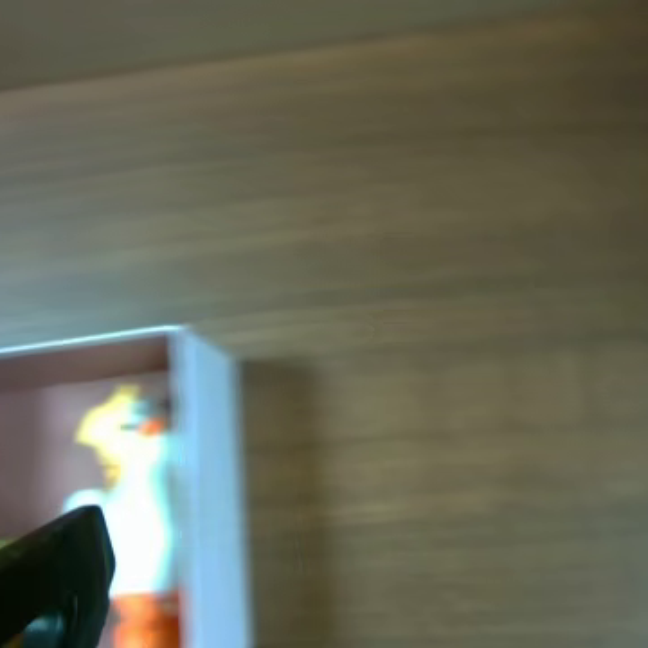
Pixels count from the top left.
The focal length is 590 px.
Question: Is the target, the plush duck, left or right of where the fingers are? Return JSON.
Answer: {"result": "left"}

Question: fingertips to the plush duck, forward component along the tool axis only in centimetres? Return JSON.
Answer: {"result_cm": 23.0}

